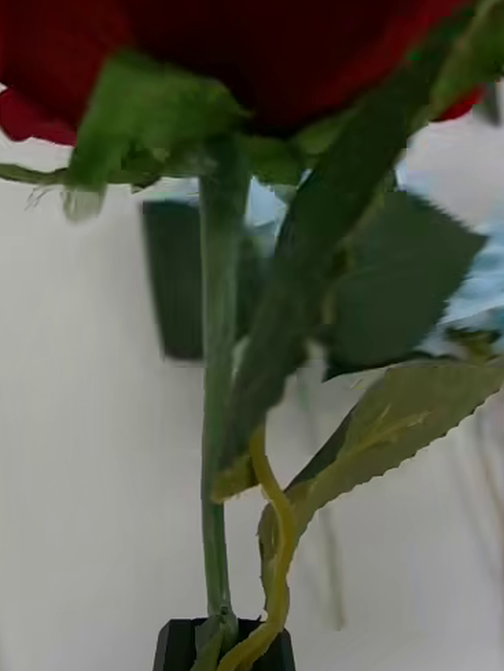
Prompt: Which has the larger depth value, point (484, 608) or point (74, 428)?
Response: point (484, 608)

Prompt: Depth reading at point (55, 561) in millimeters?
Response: 296

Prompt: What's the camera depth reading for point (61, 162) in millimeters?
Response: 311

